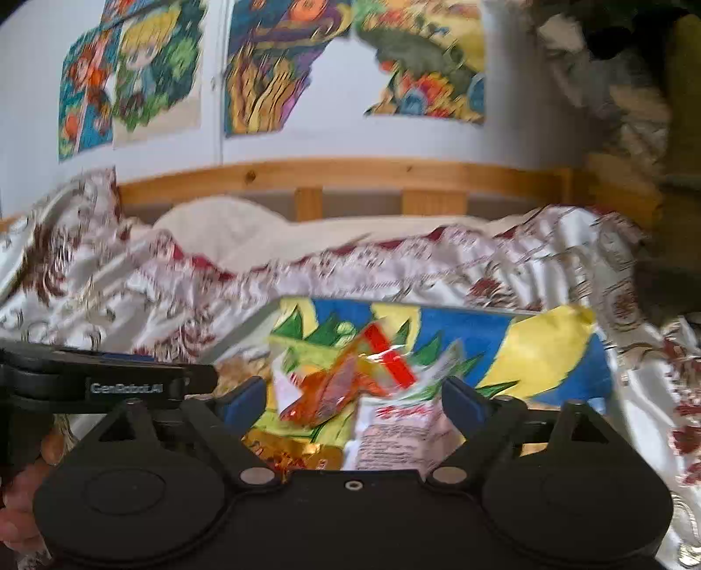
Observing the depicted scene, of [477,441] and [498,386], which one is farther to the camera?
[498,386]

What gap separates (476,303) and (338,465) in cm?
27.5

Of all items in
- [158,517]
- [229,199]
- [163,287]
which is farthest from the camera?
[229,199]

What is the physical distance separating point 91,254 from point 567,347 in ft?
2.121

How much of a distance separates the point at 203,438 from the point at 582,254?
0.439 meters

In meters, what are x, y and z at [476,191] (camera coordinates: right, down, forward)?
(0.219, -0.200, 0.540)

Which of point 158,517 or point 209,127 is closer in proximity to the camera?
point 158,517

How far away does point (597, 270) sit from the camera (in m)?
0.319

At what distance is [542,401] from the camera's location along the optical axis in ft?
0.737

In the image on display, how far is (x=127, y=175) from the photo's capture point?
1.932ft

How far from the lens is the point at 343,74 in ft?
1.694

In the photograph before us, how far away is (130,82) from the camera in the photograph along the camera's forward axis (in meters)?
0.495

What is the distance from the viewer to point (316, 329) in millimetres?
370

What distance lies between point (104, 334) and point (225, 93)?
20.16 inches

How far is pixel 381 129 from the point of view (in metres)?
0.560

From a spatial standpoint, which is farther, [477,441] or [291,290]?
[291,290]

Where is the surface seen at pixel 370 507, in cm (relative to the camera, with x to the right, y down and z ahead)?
(0.3, 3.5, 4.8)

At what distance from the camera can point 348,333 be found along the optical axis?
0.355 meters

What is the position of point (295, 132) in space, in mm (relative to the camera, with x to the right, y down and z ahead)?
(-113, -329, 566)

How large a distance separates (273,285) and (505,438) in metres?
0.422

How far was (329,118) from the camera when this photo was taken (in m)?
0.555

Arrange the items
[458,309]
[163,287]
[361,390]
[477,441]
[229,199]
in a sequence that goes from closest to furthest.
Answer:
[477,441]
[361,390]
[458,309]
[163,287]
[229,199]

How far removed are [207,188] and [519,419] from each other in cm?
62.7
